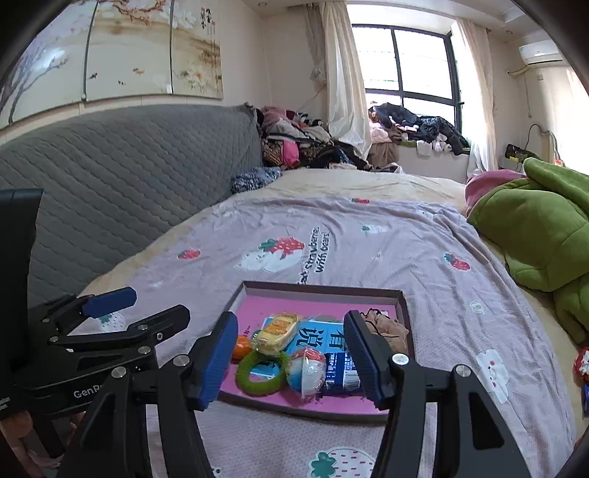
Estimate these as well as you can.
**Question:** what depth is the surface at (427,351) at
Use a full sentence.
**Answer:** The camera's distance to the surface at (427,351) comes out to 279 mm.

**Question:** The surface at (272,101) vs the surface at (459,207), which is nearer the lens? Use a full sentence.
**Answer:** Of the surface at (272,101) and the surface at (459,207), nearest the camera position is the surface at (459,207).

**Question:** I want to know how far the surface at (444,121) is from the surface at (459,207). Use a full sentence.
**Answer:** The vector from the surface at (444,121) to the surface at (459,207) has a length of 2280 mm.

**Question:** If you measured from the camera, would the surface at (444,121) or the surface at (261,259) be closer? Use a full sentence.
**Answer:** In this photo, of the surface at (444,121) and the surface at (261,259), the one closer to the camera is the surface at (261,259).

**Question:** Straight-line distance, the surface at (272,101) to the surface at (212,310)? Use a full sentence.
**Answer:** Taking depth into account, the surface at (272,101) and the surface at (212,310) are 2688 mm apart.

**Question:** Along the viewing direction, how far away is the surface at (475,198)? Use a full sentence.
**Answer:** Relative to the camera, the surface at (475,198) sits at a depth of 566 mm.

